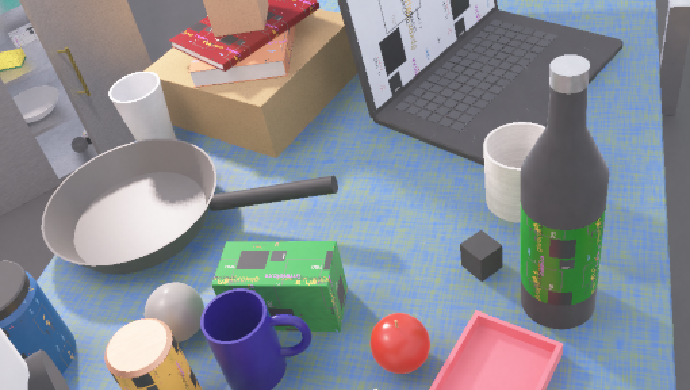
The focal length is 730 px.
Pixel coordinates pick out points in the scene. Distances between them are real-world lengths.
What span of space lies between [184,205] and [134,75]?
0.717 ft

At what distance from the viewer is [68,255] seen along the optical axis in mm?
923

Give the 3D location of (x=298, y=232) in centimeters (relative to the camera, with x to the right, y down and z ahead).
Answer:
(-5.9, 4.7, 92.4)

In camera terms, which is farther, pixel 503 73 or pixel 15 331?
pixel 503 73

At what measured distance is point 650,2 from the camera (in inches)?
45.97

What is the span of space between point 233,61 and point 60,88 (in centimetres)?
170.4

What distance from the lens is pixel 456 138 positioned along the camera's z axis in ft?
3.236

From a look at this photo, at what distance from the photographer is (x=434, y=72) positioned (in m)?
1.103

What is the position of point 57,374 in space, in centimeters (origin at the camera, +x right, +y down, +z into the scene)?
(-25.4, 15.9, 63.8)

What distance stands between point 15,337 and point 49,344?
45 millimetres

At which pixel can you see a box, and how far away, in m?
(288,279), 0.762 m

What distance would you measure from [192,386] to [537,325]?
0.360 m

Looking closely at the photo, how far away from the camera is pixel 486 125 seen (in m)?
0.997

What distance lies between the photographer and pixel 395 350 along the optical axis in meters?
0.718

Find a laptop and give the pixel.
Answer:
(452, 38)

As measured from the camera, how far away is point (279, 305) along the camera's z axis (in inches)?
30.80

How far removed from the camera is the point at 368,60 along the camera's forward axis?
1.007 meters
